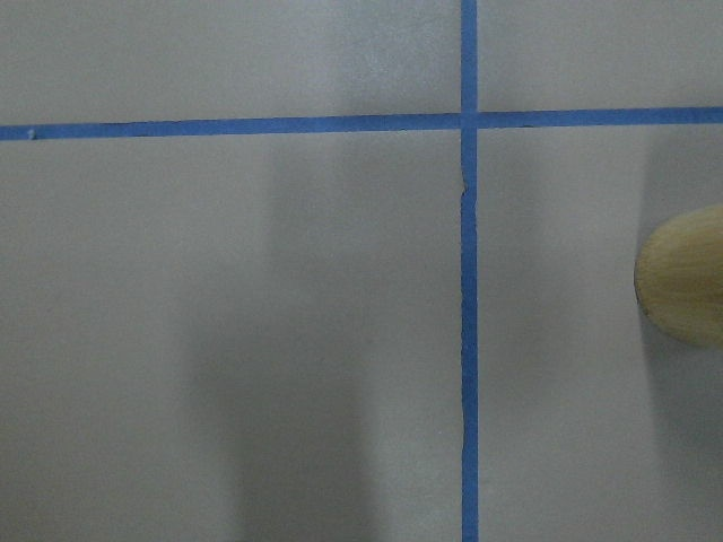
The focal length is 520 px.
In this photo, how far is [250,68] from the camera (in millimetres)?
335

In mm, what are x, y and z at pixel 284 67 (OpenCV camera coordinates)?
(-50, -129, 334)

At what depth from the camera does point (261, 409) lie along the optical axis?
13.11 inches

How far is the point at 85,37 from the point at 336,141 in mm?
182

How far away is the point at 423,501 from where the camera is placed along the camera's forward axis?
1.066ft

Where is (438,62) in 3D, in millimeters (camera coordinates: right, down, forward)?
(47, -129, 326)

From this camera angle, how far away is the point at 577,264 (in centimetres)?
31.9

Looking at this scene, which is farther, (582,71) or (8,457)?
(8,457)

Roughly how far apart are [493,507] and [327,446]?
109 mm

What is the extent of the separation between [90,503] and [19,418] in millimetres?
74

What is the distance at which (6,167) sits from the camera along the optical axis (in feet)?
1.139

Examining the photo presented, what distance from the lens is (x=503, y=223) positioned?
323 mm

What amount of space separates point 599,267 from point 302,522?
244mm

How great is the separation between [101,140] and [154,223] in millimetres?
65

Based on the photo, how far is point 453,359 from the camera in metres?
0.324

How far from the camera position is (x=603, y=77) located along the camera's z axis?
1.046ft

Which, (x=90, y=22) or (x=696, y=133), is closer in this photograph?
(x=696, y=133)

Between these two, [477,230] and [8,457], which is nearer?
[477,230]

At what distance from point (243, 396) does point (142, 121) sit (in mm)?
190

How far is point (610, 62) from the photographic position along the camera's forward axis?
31.8cm

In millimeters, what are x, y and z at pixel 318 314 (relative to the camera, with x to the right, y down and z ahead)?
(-28, 29, 331)
